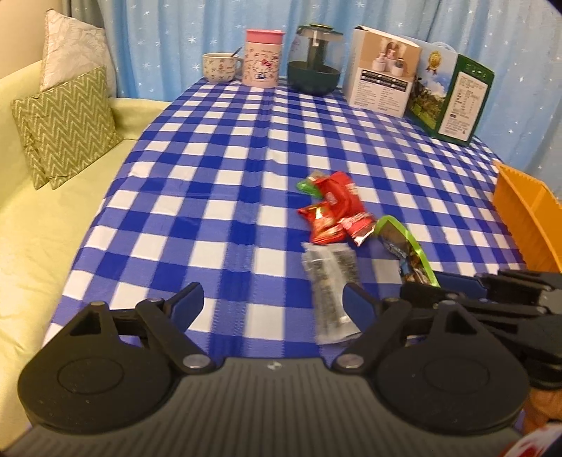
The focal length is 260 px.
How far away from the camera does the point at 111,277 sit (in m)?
0.186

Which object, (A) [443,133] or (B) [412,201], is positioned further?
(A) [443,133]

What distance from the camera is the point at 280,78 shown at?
23.53 inches

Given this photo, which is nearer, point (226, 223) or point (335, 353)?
point (335, 353)

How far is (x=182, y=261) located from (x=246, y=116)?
0.931 feet

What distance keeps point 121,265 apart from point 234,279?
10.0 cm

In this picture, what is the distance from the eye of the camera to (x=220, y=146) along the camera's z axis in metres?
0.334

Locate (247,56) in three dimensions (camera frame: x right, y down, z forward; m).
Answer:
(-0.060, -0.372, 0.501)

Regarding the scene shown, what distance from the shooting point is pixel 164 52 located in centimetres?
84.1

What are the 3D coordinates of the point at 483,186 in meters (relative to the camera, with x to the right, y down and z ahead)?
(0.386, -0.066, 0.364)

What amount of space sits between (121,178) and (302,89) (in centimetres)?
43.2

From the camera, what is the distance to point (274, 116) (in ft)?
1.361

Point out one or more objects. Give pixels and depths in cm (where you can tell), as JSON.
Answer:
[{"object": "blue checked cloth", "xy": [218, 169], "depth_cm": 29.8}, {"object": "mug", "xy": [220, 67], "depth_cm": 50.9}, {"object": "orange bin", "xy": [527, 218]}]

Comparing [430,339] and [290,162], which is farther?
[290,162]

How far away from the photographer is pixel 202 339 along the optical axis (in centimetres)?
16.5

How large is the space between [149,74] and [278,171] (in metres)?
0.993

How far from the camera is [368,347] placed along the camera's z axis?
2.55 inches

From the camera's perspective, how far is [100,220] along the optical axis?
0.743 ft
